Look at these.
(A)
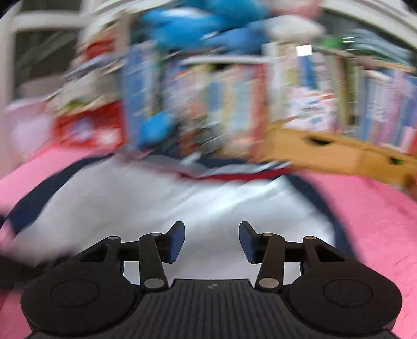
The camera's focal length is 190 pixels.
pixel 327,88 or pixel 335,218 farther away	Pixel 327,88.
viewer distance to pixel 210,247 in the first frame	17.1 centimetres.
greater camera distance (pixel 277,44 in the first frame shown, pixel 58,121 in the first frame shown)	Pixel 58,121 in the first frame shown.
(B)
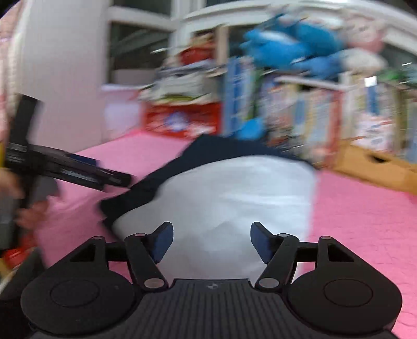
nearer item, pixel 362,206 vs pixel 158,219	Pixel 158,219.
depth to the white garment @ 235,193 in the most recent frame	23.5 centimetres.
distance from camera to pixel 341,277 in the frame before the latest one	5.1 centimetres.
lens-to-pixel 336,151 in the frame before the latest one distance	37.2 centimetres.
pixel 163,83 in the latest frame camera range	60.2 centimetres.
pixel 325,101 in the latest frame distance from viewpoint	45.5 centimetres.
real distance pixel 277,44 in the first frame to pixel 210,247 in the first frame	45.4 centimetres.
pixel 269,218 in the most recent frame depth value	20.7 centimetres.
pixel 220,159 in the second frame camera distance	29.1 centimetres.
